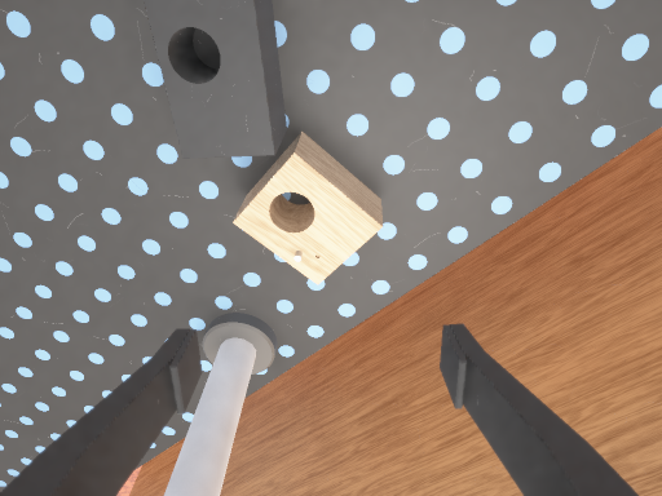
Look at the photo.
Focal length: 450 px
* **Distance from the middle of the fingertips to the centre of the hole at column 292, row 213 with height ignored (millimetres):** 90 mm
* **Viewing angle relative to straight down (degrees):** 32°
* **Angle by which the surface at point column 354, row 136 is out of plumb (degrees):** 90°
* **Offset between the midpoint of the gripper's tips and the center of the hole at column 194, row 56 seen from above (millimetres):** 123 mm
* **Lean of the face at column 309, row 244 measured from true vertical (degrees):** 90°
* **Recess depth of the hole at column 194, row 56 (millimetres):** 56 mm
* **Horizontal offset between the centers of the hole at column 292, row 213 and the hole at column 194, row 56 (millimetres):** 146 mm
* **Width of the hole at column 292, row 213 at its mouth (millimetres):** 41 mm
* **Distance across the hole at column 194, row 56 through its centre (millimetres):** 38 mm
